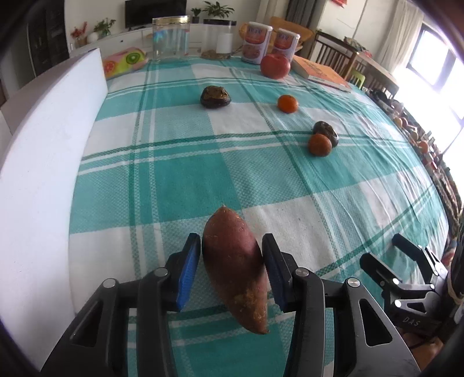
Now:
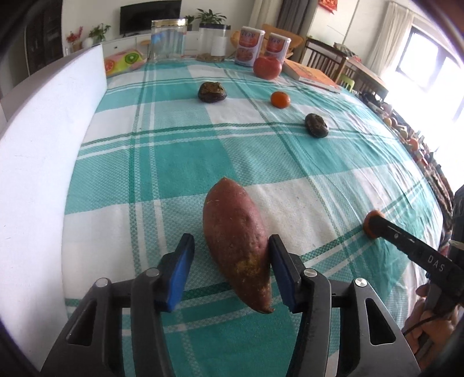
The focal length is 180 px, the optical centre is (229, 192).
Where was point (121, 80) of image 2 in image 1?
[122, 83]
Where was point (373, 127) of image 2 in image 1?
[384, 130]
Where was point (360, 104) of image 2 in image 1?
[371, 104]
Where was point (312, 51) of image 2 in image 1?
[322, 44]
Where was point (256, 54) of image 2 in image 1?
[263, 51]
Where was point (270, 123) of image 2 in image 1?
[276, 132]
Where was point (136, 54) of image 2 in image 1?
[137, 54]
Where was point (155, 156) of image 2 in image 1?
[154, 173]
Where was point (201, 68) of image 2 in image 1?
[205, 67]
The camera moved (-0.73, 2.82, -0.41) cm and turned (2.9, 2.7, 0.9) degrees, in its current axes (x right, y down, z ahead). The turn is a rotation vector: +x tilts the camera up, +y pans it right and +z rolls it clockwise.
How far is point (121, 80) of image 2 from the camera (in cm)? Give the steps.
Same point in image 1: (122, 83)
Lens distortion: too large to triangulate
Depth by eye ≈ 26.9 cm
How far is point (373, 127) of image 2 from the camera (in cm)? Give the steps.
Same point in image 1: (384, 130)
Lens distortion: too large to triangulate
Depth by eye ≈ 38.4 cm
